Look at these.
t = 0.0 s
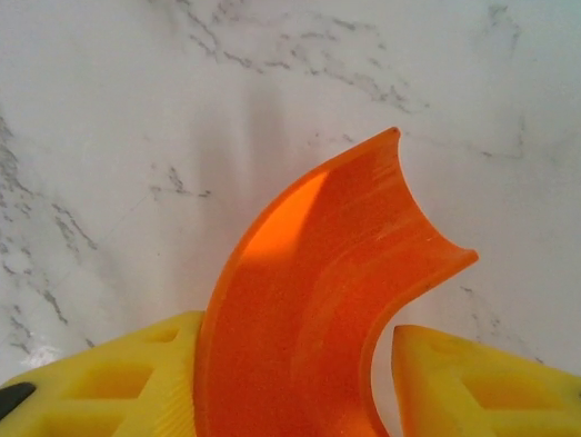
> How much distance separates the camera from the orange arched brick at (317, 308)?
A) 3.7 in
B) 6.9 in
A)
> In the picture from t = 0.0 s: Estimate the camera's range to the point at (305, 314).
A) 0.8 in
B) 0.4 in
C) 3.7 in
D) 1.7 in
C)
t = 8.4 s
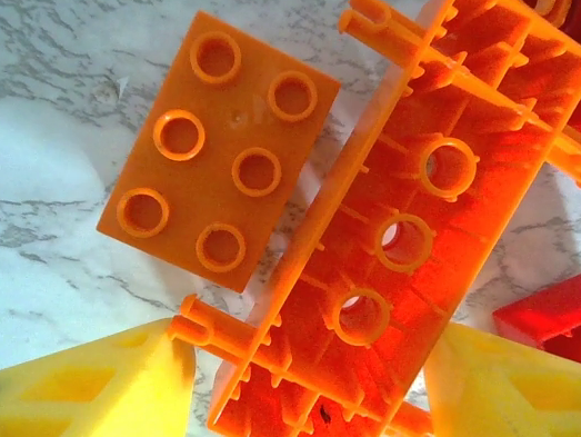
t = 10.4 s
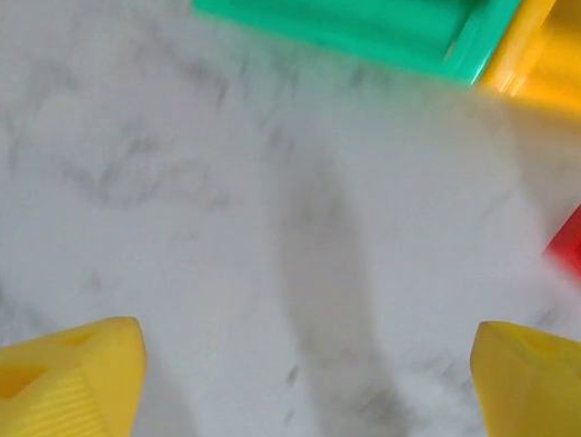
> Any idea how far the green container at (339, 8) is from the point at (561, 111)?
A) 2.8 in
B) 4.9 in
B)
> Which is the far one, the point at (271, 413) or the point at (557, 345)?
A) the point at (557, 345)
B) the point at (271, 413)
B)
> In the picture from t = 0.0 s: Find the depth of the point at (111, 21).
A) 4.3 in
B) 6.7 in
A)
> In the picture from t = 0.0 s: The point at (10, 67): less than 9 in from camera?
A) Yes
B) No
A)
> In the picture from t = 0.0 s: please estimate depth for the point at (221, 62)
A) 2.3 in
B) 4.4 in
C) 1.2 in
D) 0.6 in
B)
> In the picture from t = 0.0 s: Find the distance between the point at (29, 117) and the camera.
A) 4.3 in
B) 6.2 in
A)
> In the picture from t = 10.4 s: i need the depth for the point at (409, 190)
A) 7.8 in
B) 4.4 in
A)
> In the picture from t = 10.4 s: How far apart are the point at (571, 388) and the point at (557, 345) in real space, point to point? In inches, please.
0.6 in
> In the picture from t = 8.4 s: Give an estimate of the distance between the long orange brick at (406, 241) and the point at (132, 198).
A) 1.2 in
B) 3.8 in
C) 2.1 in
C)
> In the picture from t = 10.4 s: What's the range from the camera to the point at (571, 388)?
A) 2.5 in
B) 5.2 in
A)
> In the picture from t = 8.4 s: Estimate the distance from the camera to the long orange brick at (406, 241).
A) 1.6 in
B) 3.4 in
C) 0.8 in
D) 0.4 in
B)
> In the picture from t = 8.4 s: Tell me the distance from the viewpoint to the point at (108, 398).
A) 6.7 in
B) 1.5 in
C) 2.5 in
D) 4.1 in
C)
